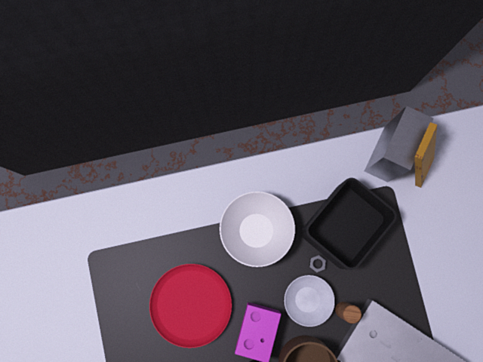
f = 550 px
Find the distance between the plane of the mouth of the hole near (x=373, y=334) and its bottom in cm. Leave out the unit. 1
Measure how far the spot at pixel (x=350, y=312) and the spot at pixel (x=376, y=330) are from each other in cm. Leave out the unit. 8
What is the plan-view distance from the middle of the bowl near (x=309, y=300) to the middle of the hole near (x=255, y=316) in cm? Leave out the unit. 9
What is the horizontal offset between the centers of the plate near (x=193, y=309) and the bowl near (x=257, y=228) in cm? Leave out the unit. 17
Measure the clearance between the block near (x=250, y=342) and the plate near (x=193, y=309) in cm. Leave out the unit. 2
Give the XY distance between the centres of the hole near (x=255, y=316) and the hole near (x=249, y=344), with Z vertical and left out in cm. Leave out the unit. 4
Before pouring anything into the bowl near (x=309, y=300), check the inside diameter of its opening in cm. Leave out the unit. 8
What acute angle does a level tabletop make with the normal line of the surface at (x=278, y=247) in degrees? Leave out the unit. 28
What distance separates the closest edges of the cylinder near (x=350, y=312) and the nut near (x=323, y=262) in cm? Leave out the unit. 6
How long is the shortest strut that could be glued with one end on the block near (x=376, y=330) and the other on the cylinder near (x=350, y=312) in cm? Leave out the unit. 1
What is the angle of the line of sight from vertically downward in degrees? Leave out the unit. 8
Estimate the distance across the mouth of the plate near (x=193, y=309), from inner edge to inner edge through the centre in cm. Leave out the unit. 14
